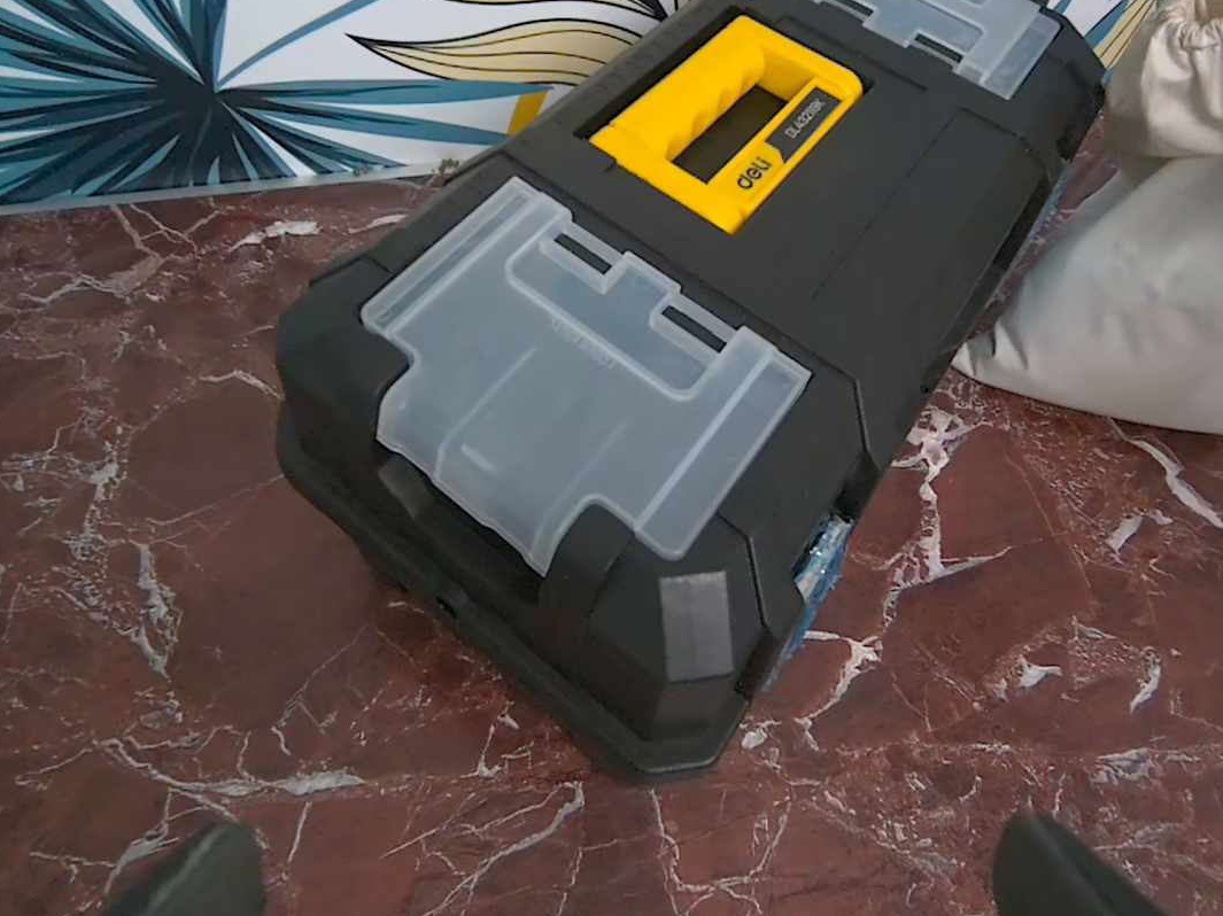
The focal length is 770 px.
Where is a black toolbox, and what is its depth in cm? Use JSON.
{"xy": [657, 395], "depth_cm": 24.4}
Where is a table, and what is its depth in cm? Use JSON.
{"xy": [1, 563], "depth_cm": 37.9}
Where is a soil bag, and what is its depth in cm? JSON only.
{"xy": [1193, 264], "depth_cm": 38.7}
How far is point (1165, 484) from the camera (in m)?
0.477
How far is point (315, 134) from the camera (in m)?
0.539
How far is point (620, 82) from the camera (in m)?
0.330
